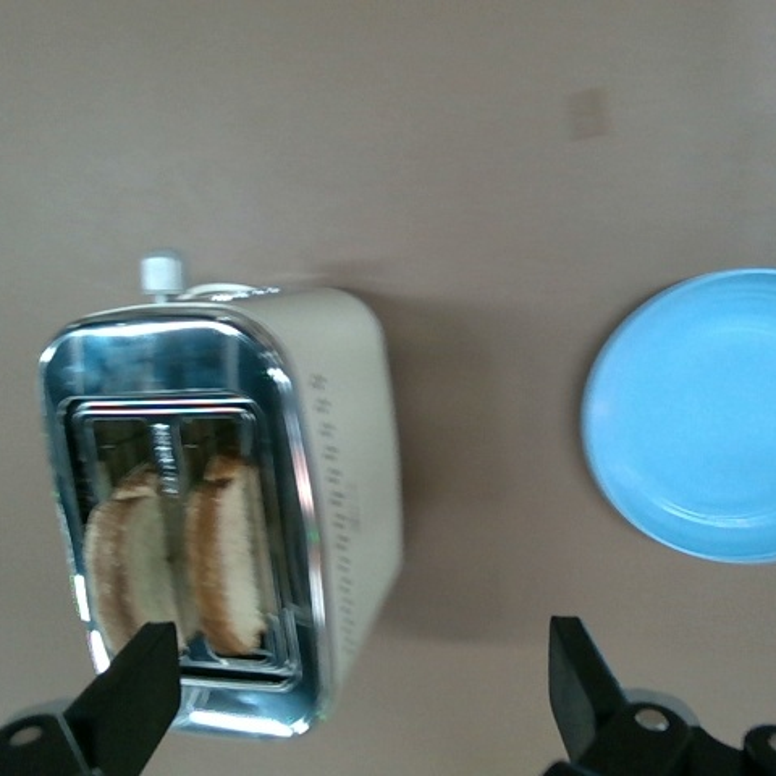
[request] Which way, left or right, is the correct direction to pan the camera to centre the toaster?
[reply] Left.
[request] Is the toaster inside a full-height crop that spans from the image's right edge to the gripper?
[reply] No.
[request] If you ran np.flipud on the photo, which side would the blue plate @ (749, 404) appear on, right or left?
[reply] Right.
